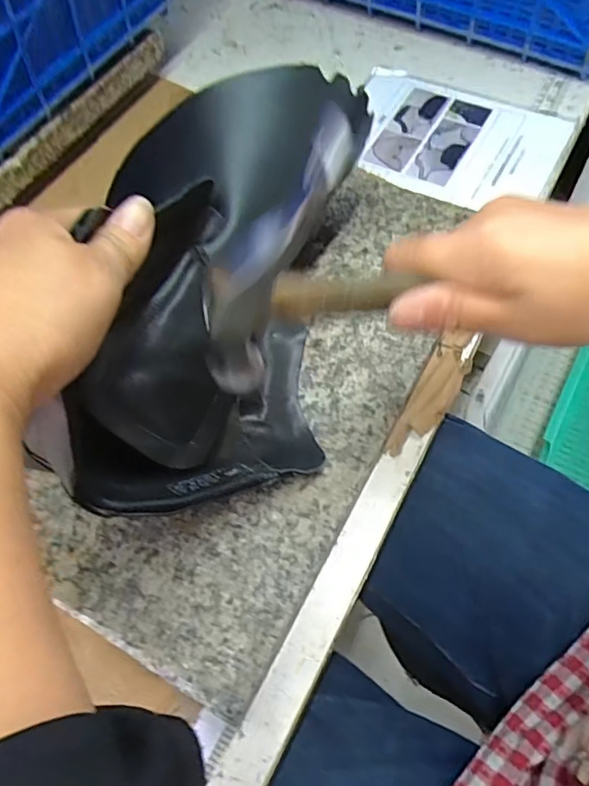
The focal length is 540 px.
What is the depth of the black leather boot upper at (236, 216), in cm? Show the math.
Endpoints: (230, 76), (167, 511)
Actual size: about 27.2 cm
Size in pixels = sqrt((230 - 167)^2 + (511 - 76)^2) = 440 px
Depth = focal length * actual size / size in pixels = 540 * 27.2 / 440 = 33.4 cm
